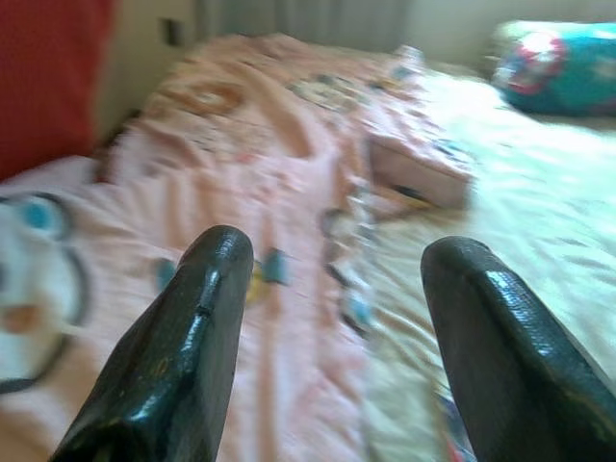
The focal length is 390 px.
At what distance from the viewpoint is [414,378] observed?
1.275ft

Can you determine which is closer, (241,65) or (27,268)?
(27,268)

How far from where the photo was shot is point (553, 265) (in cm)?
56.8

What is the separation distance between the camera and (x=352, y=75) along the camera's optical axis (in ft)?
3.466

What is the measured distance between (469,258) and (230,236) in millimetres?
57

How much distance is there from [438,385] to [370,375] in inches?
2.58

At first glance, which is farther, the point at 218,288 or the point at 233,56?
the point at 233,56

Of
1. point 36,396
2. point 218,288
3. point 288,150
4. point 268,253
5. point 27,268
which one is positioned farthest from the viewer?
point 288,150

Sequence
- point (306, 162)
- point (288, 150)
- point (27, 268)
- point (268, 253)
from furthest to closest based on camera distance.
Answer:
1. point (288, 150)
2. point (306, 162)
3. point (268, 253)
4. point (27, 268)

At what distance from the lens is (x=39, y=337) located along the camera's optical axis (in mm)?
297

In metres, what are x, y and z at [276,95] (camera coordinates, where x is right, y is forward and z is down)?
(-0.077, 0.848, -0.302)

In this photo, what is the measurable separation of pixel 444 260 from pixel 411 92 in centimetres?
97.8

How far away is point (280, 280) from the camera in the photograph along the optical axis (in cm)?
41.4

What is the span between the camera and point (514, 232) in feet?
2.035

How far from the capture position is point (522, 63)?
3.455ft

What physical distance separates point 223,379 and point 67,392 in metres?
0.275

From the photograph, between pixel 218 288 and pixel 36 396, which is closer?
pixel 218 288

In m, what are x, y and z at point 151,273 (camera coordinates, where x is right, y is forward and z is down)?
(-0.156, 0.377, 0.040)

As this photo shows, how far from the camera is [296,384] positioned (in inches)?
13.45

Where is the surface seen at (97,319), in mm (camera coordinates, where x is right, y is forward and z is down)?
(-180, 323, 72)

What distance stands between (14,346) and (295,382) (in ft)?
0.721

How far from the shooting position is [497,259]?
0.083 metres

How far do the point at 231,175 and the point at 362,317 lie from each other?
0.239 meters
